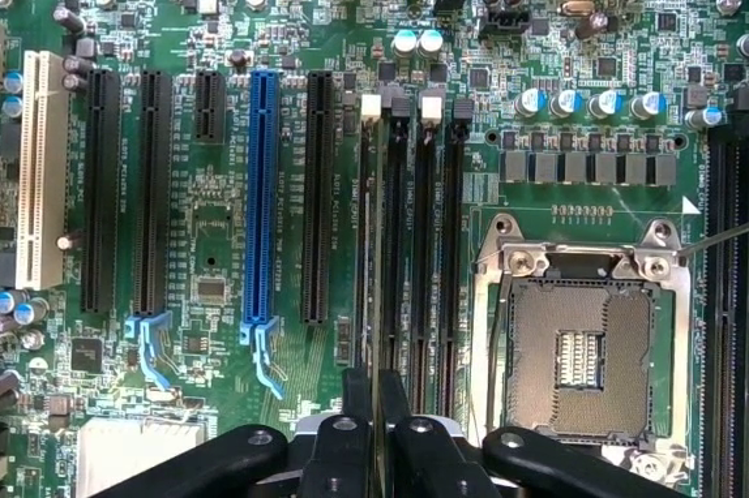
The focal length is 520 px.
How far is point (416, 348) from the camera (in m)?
0.186
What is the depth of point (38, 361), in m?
0.196
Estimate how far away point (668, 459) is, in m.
0.180
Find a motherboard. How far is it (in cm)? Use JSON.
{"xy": [227, 303], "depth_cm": 19.3}
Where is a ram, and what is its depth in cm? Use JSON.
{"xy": [371, 265], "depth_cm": 18.8}
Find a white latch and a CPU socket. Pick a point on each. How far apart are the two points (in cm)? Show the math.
White latch: at (371, 108), depth ≈ 17.2 cm
CPU socket: at (586, 356), depth ≈ 18.4 cm
Gap in the image plane ≈ 11.8 cm
Depth gap = 18.4 − 17.2 = 1.2 cm
Straight-line distance = √(gap in the image plane² + depth gap²) = √(11.8² + 1.2²) = 11.9 cm
